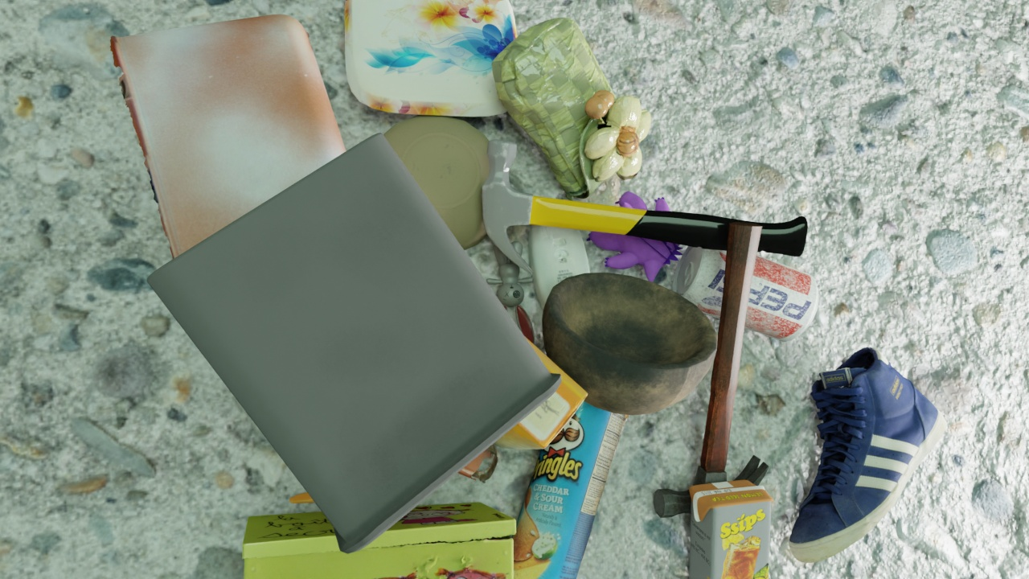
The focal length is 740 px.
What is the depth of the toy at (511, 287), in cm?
76.1
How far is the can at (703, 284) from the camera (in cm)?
78.9
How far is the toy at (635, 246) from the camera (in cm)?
78.9
